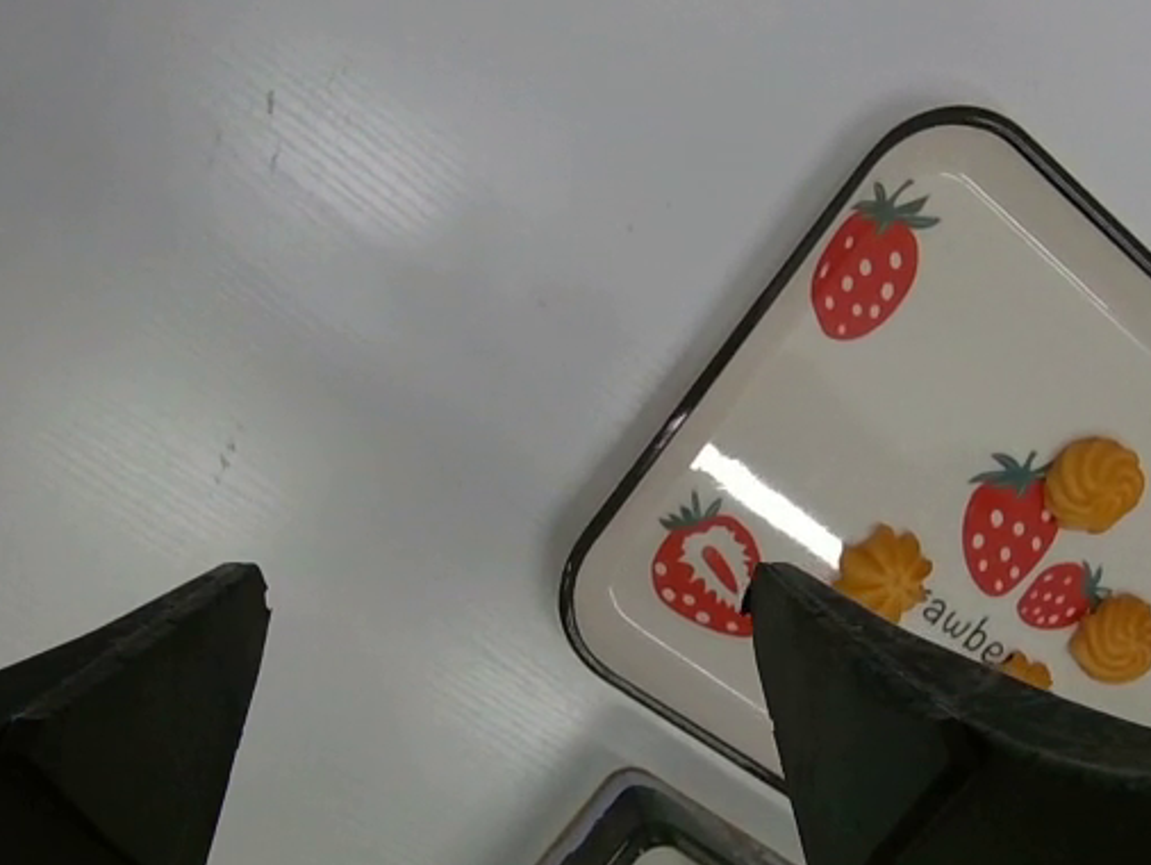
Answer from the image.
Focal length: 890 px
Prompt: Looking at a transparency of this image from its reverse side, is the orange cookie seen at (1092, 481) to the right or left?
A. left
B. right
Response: A

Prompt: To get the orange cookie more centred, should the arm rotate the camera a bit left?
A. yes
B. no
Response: B

